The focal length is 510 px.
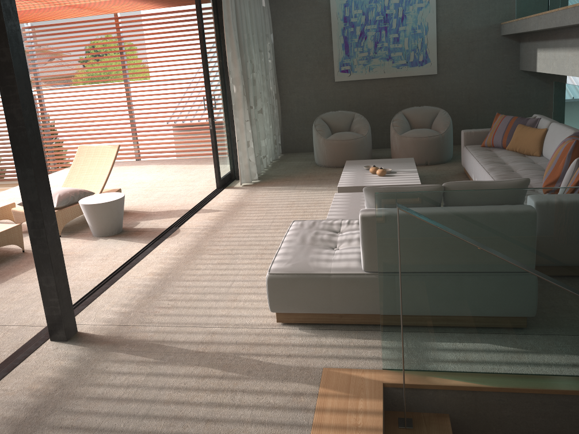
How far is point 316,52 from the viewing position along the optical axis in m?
8.64

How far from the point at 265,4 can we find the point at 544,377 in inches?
293

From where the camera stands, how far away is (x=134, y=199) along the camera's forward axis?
6923 mm

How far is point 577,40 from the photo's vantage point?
5668 millimetres

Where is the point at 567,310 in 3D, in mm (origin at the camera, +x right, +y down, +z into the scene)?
(1351, 452, 2520)

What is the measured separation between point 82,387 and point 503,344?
2.25 m

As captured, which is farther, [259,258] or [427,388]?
[259,258]

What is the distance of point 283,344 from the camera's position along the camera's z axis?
312 centimetres

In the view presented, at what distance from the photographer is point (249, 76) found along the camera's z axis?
7.12 m

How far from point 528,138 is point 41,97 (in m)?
8.85

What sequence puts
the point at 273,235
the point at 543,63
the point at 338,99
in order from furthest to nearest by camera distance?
the point at 338,99 → the point at 543,63 → the point at 273,235

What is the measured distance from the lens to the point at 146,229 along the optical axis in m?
5.61

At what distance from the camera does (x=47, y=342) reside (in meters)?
3.37

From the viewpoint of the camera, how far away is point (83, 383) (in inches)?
114

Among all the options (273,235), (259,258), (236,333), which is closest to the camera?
(236,333)

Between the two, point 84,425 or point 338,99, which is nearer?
point 84,425

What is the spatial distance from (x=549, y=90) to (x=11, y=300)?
812cm

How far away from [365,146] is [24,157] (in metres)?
5.48

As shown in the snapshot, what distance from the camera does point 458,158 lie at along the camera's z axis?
7.69 meters

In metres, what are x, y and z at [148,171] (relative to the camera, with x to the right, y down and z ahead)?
(-2.45, -0.80, 8.82)

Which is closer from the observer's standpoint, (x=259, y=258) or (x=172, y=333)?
(x=172, y=333)

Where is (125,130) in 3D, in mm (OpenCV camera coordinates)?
(-5115, -2713, 15700)

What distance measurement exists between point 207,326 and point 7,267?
2550 millimetres
